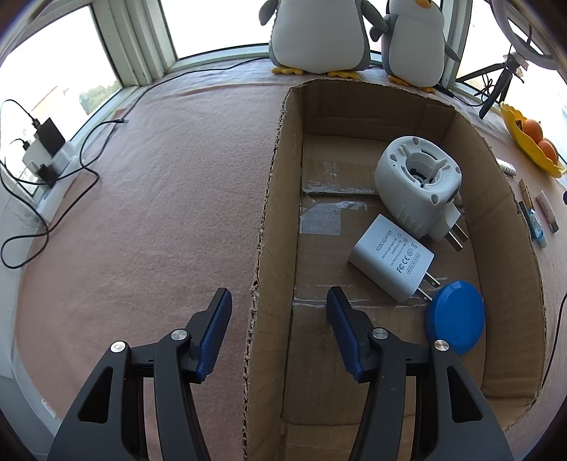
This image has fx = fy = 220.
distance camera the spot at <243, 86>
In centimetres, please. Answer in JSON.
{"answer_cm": 28.2}
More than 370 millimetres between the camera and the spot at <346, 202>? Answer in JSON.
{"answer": false}
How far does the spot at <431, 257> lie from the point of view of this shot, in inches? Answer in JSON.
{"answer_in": 4.3}
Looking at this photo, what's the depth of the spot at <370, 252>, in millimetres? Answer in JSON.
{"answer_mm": 117}
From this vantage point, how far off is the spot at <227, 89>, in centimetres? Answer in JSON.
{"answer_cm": 28.3}
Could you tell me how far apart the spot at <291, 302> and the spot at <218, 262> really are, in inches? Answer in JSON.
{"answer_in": 2.3}
